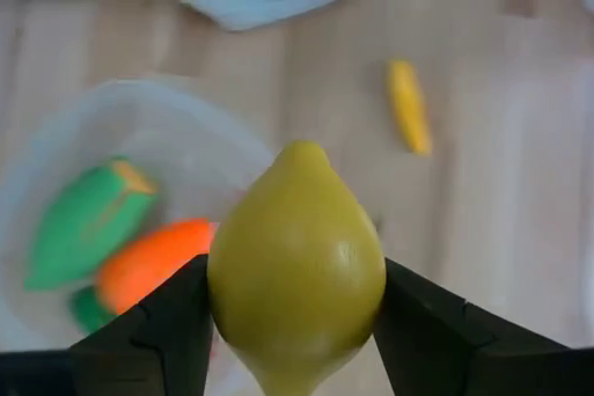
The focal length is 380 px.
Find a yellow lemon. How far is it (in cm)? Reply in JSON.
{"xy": [298, 272], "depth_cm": 7.5}
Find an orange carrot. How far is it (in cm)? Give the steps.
Location: (145, 265)
Opposite edges: (99, 297), (205, 220)
Size in the image = √((205 - 99)² + (297 - 220)²) = 131 px
Actual size ≈ 7.2 cm
Depth = focal length · actual size / size in the image = 380 · 7.2 / 131 = 20.9 cm
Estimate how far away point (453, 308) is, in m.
0.07
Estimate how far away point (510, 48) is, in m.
0.26
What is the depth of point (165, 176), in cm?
25.0
